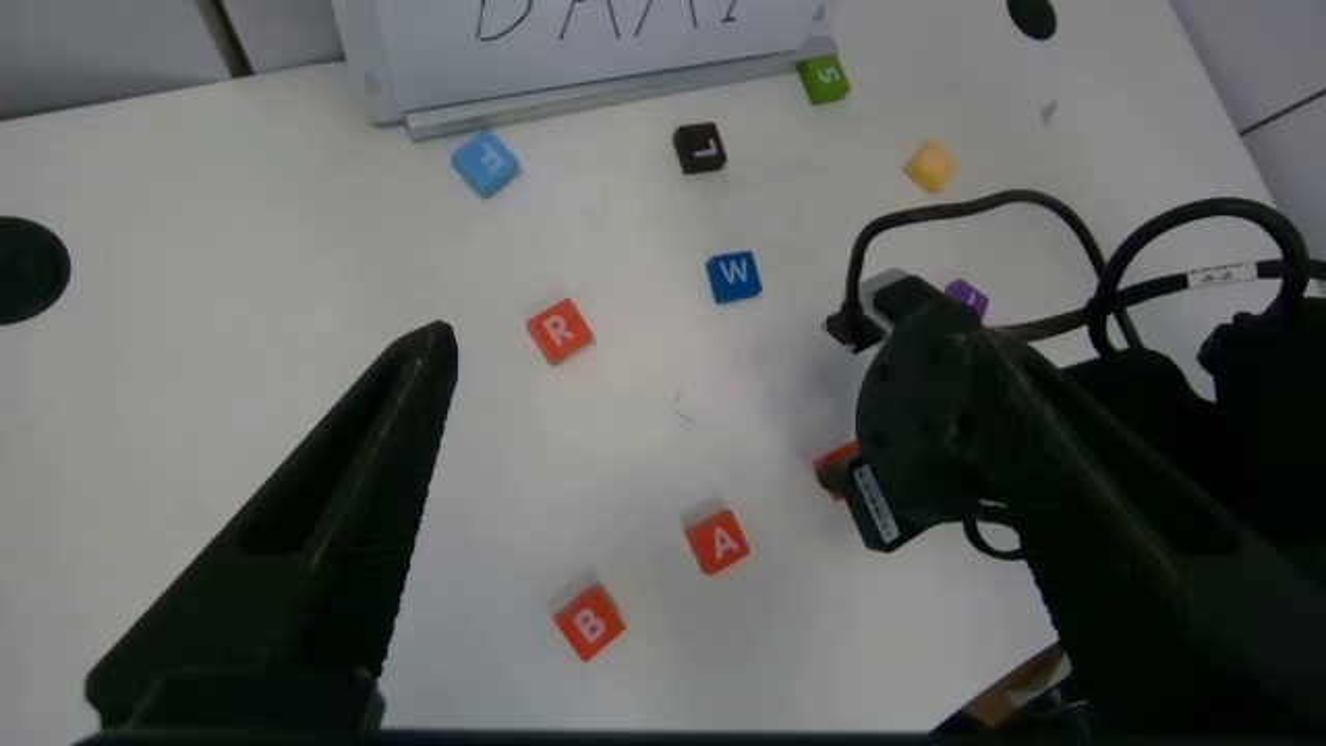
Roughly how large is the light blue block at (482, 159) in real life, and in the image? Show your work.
True span ~ 3.5 cm
Edges: (467, 141), (504, 186)
Span in pixels = sqrt((504 - 467)**2 + (186 - 141)**2) = 58 px
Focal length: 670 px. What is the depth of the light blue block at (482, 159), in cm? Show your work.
Distance = focal length * true span / span in pixels = 670 * 3.5 / 58 = 40.4 cm
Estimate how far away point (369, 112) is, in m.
0.404
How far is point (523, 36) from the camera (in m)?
0.400
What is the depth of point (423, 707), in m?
0.354
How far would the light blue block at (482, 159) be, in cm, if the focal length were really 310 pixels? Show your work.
Distance = focal length * true span / span in pixels = 310 * 3.5 / 58 = 18.7 cm
